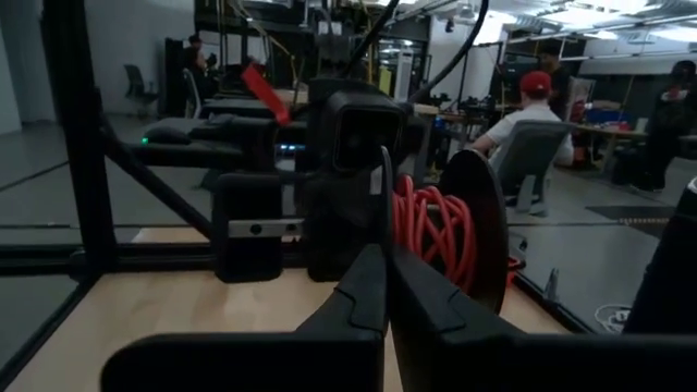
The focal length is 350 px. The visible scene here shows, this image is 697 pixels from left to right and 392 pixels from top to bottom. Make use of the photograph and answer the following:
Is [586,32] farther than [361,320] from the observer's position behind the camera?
Yes

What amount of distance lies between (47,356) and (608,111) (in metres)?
6.288

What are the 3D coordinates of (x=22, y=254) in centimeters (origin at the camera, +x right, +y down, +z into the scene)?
(-54.5, 9.4, 57.9)

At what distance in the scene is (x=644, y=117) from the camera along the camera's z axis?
483.5cm

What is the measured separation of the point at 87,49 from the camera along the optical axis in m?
0.489

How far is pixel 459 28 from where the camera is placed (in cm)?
521.5

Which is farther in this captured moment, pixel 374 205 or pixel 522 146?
pixel 522 146

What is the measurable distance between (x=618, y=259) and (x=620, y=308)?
838 millimetres

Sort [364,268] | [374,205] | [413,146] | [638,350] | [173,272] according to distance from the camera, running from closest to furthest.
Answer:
[638,350] → [364,268] → [374,205] → [413,146] → [173,272]

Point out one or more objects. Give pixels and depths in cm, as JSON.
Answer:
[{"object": "coil", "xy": [437, 235], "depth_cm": 14.2}, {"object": "dark round disc", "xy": [473, 222], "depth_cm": 14.6}]

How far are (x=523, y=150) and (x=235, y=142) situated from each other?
1848 millimetres

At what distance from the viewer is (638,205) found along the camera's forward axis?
4.181m

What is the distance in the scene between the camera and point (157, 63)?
483.1 centimetres

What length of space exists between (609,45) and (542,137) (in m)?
4.376

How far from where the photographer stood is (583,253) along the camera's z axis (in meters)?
2.808

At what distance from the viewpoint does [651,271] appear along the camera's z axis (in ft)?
2.832

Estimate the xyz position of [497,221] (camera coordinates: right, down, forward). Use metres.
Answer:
(0.055, 0.009, 0.133)

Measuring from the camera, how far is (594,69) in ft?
17.382
